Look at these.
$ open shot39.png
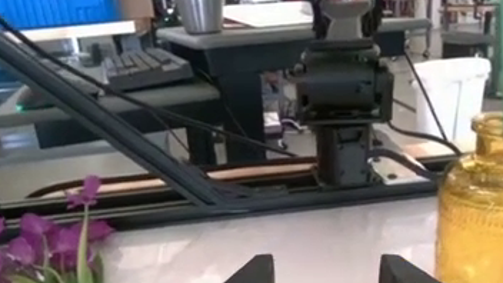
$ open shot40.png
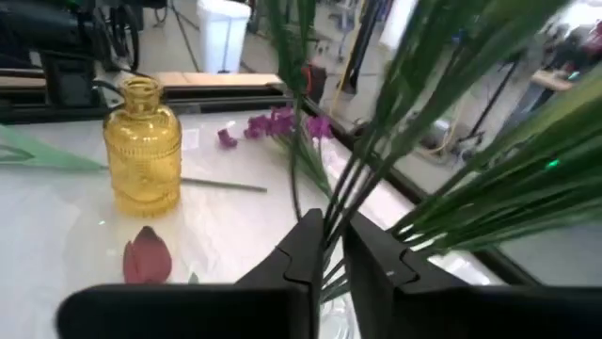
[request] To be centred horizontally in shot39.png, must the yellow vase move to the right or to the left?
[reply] left
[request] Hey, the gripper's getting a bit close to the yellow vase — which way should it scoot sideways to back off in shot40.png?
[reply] right
